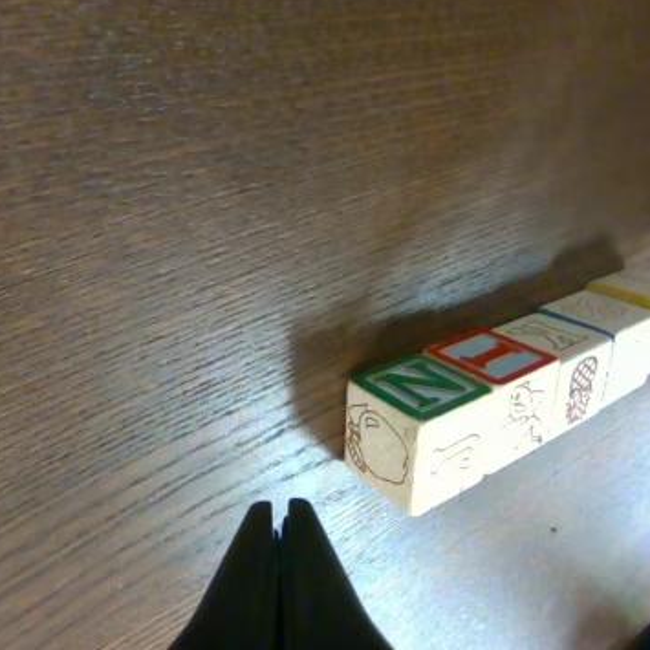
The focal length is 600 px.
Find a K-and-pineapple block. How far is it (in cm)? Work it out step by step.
Pixel: (570, 341)
Opposite edges: (544, 315), (591, 414)
Size in the image = √((591 − 544)² + (414 − 315)²) = 110 px
True size ≈ 3.6 cm
Distance from the camera = focal length × true size / size in the image = 600 × 3.6 / 110 = 19.6 cm
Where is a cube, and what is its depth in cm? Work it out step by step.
Pixel: (590, 310)
Opposite edges: (585, 292), (644, 380)
Size in the image = √((644 − 585)² + (380 − 292)²) = 106 px
True size ≈ 3.7 cm
Distance from the camera = focal length × true size / size in the image = 600 × 3.7 / 106 = 20.9 cm
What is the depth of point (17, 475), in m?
0.125
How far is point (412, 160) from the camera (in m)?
0.160
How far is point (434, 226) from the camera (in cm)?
17.2
